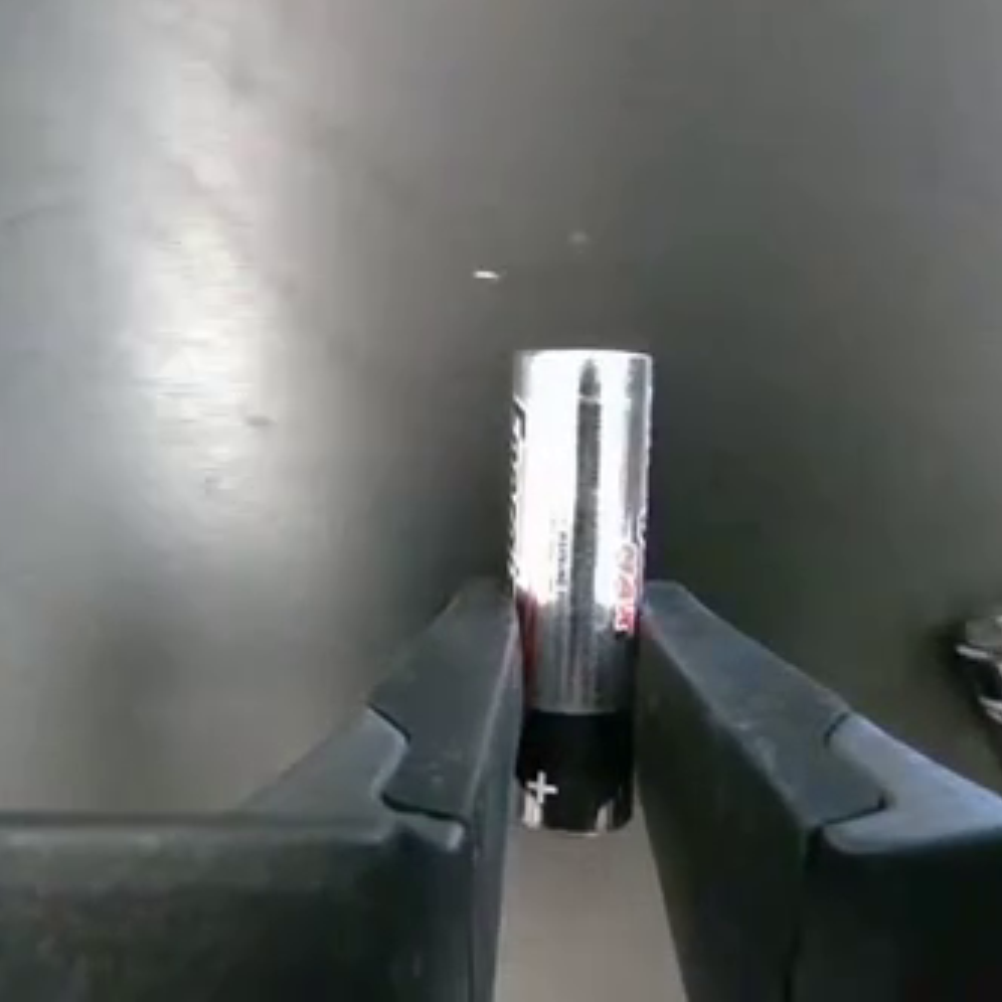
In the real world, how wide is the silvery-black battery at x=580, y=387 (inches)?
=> approximately 0.5 inches
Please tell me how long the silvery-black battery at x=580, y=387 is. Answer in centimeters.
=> approximately 4.8 centimeters
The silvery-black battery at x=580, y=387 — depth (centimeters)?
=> approximately 9.7 centimeters
